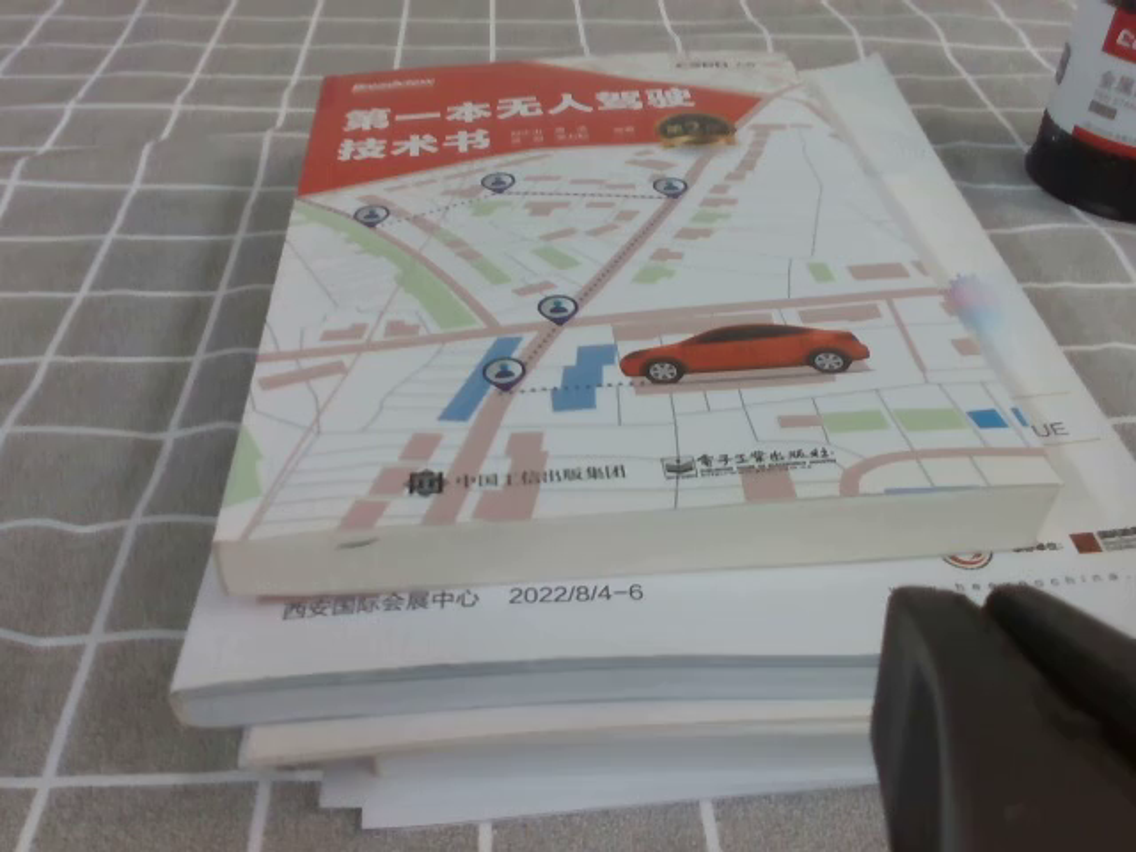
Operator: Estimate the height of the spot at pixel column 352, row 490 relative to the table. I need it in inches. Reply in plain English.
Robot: Its height is 2.3 in.
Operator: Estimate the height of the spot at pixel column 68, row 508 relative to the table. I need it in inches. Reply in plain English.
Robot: Its height is 0.0 in.
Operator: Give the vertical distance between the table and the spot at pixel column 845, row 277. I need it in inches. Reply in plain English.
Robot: It's 2.5 in up.
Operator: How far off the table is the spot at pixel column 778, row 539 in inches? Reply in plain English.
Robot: Its height is 2.0 in.
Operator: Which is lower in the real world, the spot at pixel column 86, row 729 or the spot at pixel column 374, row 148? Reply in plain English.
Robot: The spot at pixel column 86, row 729 is lower.
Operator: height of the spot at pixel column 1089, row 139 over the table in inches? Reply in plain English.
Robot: It's 1.0 in up.
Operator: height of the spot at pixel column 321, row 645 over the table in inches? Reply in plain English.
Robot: Its height is 1.6 in.
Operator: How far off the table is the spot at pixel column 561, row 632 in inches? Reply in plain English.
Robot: It's 1.7 in up.
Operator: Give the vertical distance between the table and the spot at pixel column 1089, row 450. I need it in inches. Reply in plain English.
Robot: It's 1.9 in up.
